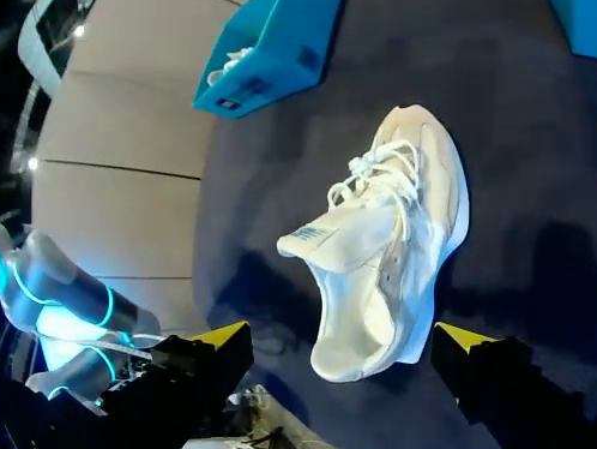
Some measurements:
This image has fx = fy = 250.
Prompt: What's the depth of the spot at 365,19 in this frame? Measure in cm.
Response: 33.9 cm

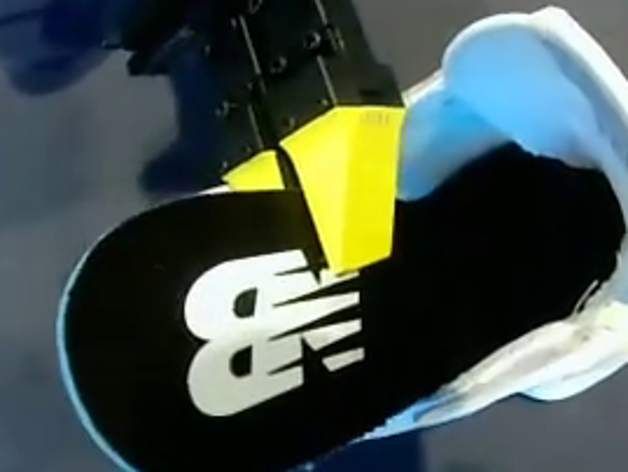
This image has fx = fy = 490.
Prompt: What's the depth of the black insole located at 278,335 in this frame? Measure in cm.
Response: 10.2 cm

